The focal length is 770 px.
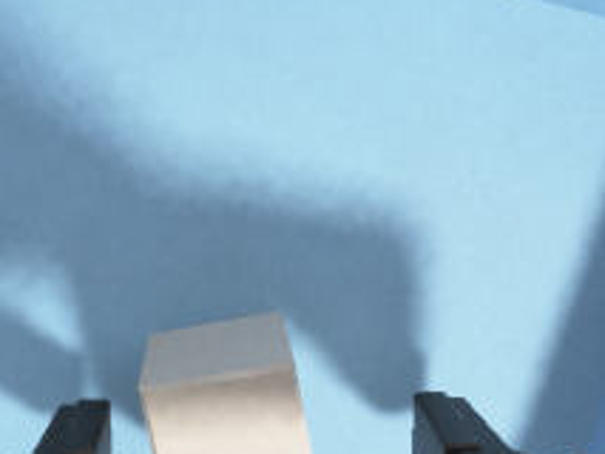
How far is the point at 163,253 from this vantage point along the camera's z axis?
17.4cm

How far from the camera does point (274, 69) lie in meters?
0.17

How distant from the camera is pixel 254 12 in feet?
0.54

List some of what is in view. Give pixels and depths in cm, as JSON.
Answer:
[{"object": "cube", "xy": [225, 421], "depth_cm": 15.2}, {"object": "tray", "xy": [123, 163], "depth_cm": 16.8}]

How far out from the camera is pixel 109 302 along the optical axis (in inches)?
6.91
